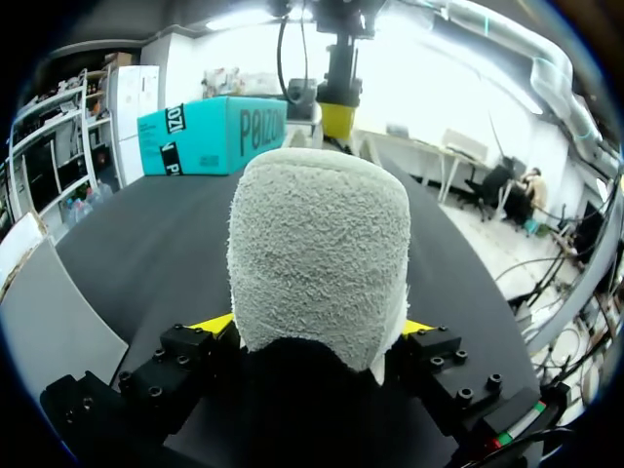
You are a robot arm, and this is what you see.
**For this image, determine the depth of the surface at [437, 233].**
Roughly 262 mm

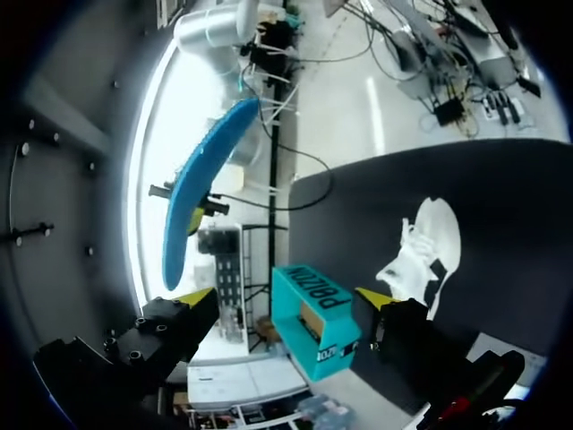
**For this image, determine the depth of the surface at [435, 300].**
Roughly 271 mm

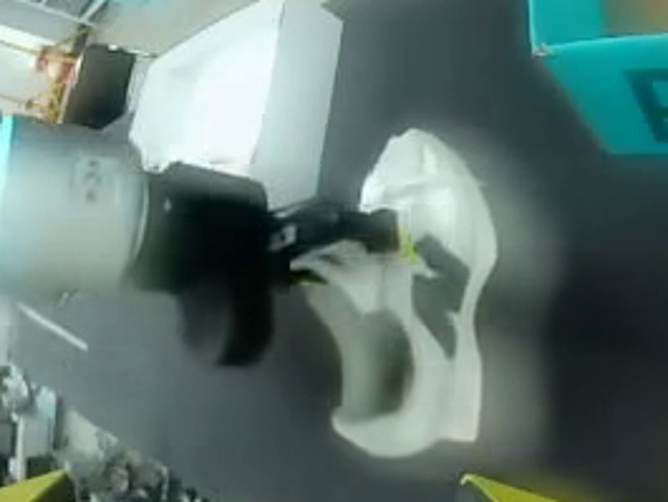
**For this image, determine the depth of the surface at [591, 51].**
Roughly 266 mm

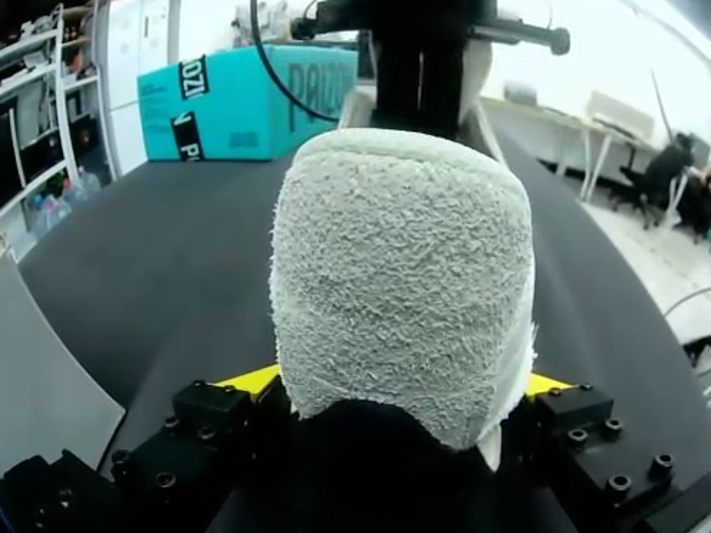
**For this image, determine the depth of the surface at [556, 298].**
Roughly 180 mm

